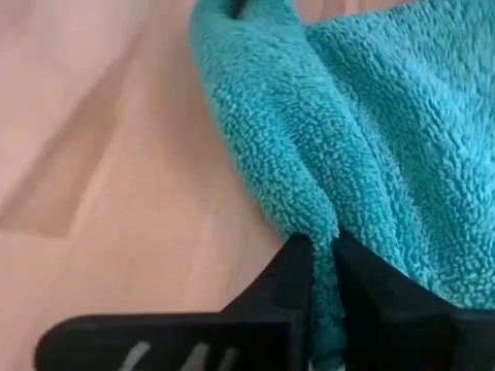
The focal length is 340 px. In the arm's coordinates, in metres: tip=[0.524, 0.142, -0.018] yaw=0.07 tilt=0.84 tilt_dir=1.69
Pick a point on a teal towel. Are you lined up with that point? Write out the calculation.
Teal towel: pixel (309, 210)
Spot straight below the gripper: (320, 243)
Offset right in the picture ≈ -0.004 m
Offset up in the picture ≈ 0.006 m
Picture right, in the arm's axes = (cos(yaw), sin(yaw)) = (cos(0.07), sin(0.07)) = (0.998, 0.070)
Picture up, in the arm's axes = (-sin(yaw), cos(yaw)) = (-0.070, 0.998)
Move = offset right × picture right + offset up × picture up = -0.004 × (0.998, 0.070) + 0.006 × (-0.070, 0.998) = (-0.004, 0.006) m
Target = tip + move = (0.524, 0.142) + (-0.004, 0.006) = (0.520, 0.148) m
Distance to move = √((-0.004)² + 0.006²) = 0.007 m
Lined up (within 0.02 m)? 0.007 < 0.02, so yes
